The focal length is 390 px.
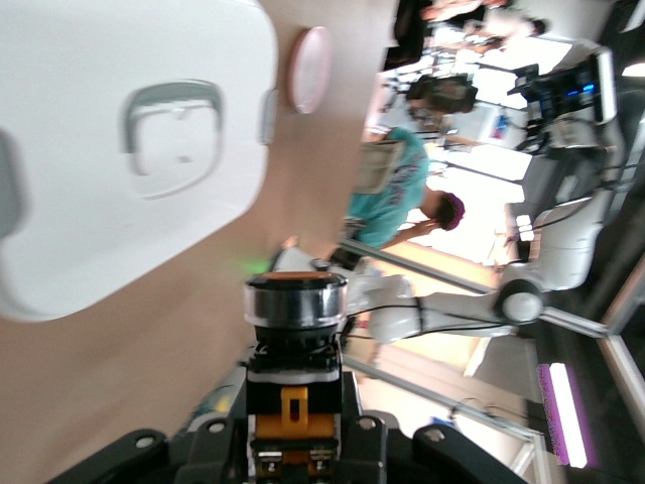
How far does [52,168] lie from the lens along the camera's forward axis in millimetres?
234

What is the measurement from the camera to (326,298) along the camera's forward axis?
0.124 metres

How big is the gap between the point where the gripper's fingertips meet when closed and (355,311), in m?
0.911

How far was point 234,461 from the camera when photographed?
11.0 centimetres

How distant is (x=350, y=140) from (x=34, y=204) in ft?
4.015

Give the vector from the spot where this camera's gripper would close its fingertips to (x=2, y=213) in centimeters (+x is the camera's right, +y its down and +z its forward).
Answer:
(-16.8, -8.1, 4.9)

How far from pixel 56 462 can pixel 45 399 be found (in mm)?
120

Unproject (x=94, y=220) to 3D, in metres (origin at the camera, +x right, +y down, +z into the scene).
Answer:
(-0.164, -0.018, 0.275)

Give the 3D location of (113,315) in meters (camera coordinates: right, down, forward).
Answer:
(-0.299, 0.097, 0.546)

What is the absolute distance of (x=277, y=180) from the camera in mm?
921

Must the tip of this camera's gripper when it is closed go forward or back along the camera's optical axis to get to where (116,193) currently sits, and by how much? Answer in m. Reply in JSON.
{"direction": "forward", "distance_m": 0.122}

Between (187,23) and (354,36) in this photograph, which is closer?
(187,23)

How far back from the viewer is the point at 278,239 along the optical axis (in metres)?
1.048

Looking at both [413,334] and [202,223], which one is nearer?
[202,223]

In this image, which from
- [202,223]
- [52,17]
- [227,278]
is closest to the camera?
[52,17]

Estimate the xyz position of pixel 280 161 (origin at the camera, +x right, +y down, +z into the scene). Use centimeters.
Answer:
(-10.5, -19.5, 90.4)

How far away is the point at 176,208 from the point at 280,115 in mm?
531

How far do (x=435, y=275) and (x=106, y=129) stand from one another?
1.543 meters

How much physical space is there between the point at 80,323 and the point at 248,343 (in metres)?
0.620

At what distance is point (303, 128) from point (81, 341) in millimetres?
678

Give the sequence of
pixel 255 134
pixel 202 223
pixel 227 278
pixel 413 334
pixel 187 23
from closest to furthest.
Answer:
pixel 187 23 < pixel 202 223 < pixel 255 134 < pixel 227 278 < pixel 413 334

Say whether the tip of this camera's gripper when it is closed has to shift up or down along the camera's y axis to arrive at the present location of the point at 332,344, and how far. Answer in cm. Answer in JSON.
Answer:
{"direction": "up", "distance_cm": 3.0}

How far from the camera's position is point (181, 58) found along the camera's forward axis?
0.304 m

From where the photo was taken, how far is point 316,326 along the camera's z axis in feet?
0.402

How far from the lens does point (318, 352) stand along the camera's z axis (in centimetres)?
12.5

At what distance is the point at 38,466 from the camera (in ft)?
1.656
